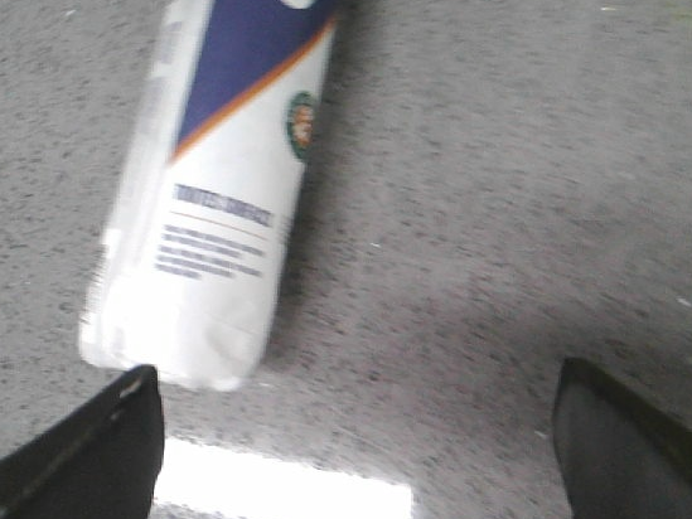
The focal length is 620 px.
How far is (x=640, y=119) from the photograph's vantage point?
29.4 cm

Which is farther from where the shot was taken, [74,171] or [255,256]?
[74,171]

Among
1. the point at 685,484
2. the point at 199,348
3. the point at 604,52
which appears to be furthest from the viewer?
the point at 604,52

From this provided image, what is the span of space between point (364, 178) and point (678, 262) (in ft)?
0.49

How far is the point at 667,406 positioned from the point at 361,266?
147 millimetres

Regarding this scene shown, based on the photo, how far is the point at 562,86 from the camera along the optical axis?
0.995 feet

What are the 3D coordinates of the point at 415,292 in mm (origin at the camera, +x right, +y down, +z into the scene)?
(33, 16, 293)

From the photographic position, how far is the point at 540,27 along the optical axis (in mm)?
312

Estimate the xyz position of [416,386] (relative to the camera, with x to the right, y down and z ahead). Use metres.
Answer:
(0.032, 0.057, 0.284)

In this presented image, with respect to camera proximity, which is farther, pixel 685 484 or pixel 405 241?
pixel 405 241

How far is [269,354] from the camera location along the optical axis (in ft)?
0.97

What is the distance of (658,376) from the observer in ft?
0.89

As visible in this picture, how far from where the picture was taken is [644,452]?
8.3cm

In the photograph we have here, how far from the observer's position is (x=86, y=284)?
0.32 m

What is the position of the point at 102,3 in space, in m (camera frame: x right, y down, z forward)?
(-0.137, -0.144, 0.350)

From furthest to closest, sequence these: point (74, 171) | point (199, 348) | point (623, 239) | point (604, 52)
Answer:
point (74, 171) > point (604, 52) > point (623, 239) > point (199, 348)

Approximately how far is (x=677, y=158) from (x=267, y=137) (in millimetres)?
190

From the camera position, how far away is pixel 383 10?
12.85 inches

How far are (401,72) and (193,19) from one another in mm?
111

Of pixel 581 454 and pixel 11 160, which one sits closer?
pixel 581 454

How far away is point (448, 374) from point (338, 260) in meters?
0.07

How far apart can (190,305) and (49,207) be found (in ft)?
0.47

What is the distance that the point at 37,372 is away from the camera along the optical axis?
1.024 ft
